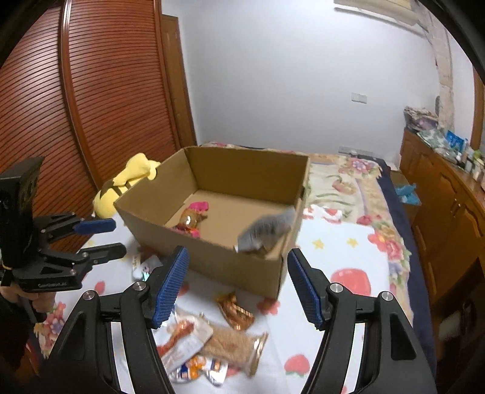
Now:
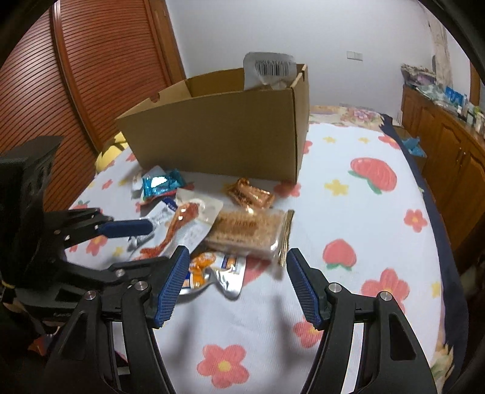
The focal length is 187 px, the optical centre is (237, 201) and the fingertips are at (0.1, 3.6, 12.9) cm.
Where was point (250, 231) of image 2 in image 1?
[232, 349]
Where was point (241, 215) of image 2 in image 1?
[226, 335]
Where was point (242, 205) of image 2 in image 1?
[228, 322]
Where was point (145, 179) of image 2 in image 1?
[144, 270]
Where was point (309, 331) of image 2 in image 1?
out of view
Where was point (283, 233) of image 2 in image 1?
[256, 354]
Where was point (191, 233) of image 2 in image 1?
[188, 343]
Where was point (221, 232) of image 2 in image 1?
[210, 345]
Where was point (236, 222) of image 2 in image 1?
[222, 341]
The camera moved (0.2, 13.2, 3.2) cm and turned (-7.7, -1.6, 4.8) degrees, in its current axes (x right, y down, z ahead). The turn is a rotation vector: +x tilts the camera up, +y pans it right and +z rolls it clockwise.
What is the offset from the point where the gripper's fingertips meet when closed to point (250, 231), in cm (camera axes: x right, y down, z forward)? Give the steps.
Same point in image 1: (232, 349)
Lens distortion: too large to triangulate
Depth ~ 16.8 cm
Right of the camera = (x - centre x) * depth / focal length = (250 - 237) * 16.8 / 187 = 1.2 cm
Down from the camera = (y - centre y) * depth / focal length = (231 - 201) * 16.8 / 187 = 2.7 cm
Offset = (right, down, depth) - fingertips = (1.2, 2.7, 16.8) - (0.1, 3.6, 12.9) = (1.1, -0.9, 3.9) cm
Is that point where the fingertips would close? no
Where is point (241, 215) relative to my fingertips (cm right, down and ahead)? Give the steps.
Same point in image 1: (226, 335)
Lens distortion: too large to triangulate
Depth ~ 18.3 cm
Right of the camera = (x - centre x) * depth / focal length = (241 - 237) * 18.3 / 187 = 0.4 cm
Down from the camera = (y - centre y) * depth / focal length = (215 - 201) * 18.3 / 187 = 1.4 cm
Offset = (right, down, depth) - fingertips = (0.4, 1.4, 18.3) - (0.1, 3.6, 12.9) = (0.3, -2.2, 5.4) cm
Is that point where the fingertips would close? no
